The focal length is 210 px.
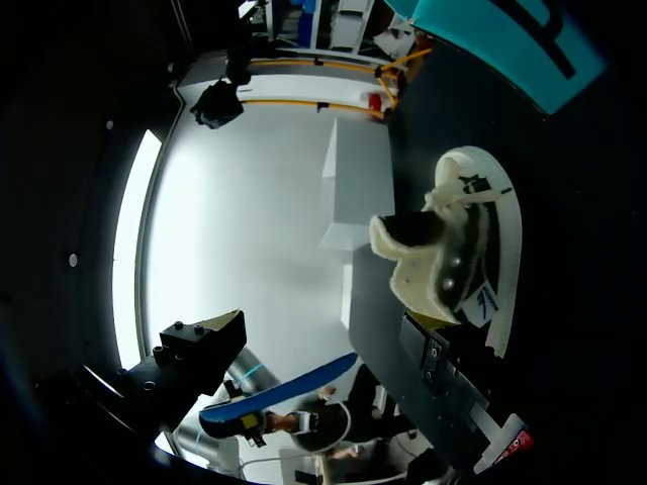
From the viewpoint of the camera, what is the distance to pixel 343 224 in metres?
0.451

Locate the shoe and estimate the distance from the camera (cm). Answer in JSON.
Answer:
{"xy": [460, 254], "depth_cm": 14.7}

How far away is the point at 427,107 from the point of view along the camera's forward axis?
11.98 inches

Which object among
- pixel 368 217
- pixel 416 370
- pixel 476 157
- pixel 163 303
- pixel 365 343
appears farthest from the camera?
pixel 163 303

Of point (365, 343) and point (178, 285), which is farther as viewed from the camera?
point (178, 285)

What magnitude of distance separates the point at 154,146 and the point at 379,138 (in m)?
2.164

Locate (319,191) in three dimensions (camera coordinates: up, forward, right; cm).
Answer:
(40.5, 178.3, -3.1)

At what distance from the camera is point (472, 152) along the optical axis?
168 millimetres

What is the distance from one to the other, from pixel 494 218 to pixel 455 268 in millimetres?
62

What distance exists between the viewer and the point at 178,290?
153.6 cm

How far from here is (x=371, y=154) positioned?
480 mm

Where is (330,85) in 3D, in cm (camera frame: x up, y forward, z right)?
(159.2, 179.7, 6.7)

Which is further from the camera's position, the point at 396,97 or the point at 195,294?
the point at 396,97

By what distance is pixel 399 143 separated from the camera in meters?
0.436

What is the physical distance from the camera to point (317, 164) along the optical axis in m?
1.823

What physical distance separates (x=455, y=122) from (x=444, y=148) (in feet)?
0.154

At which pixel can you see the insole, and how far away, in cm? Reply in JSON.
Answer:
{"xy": [279, 397], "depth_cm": 20.4}

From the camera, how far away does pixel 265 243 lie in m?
1.678

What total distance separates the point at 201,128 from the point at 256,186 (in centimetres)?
102.5
